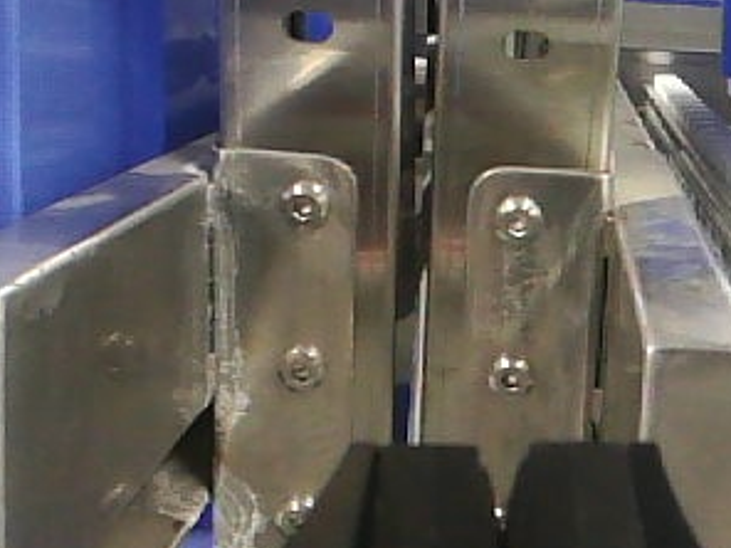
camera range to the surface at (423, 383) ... 0.358 metres
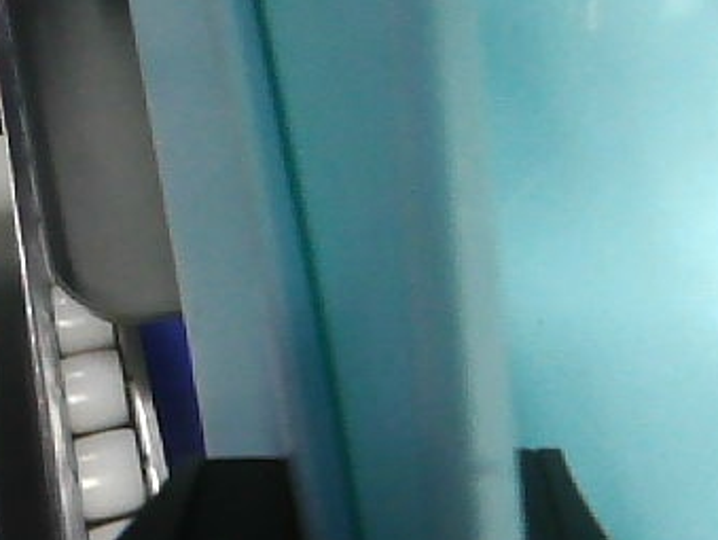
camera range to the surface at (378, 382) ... 0.087 metres
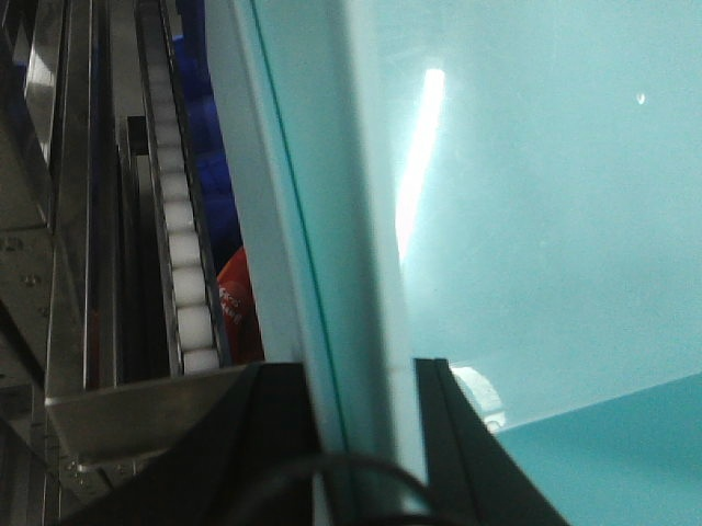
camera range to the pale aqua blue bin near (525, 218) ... 0.210 metres
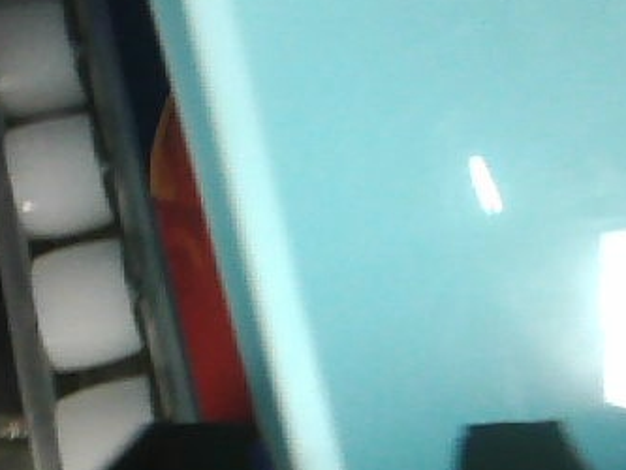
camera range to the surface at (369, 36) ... 0.209 metres
